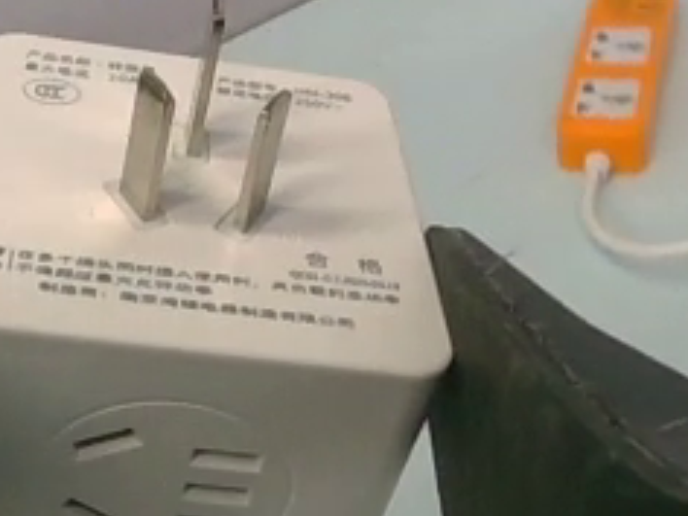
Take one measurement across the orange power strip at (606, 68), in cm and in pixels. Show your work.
Actual size ≈ 5.4 cm
Endpoints: (572, 62), (661, 79)
Size in the image = √((661 - 572)² + (79 - 62)²) = 91 px
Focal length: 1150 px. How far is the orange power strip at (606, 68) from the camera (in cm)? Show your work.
Depth = focal length × actual size / size in the image = 1150 × 5.4 / 91 = 68.2 cm
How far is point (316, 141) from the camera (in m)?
0.141
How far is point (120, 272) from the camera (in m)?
0.120
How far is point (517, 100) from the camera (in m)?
0.790
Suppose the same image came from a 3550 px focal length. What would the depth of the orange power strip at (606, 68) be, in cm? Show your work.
Depth = focal length × actual size / size in the image = 3550 × 5.4 / 91 = 210.7 cm
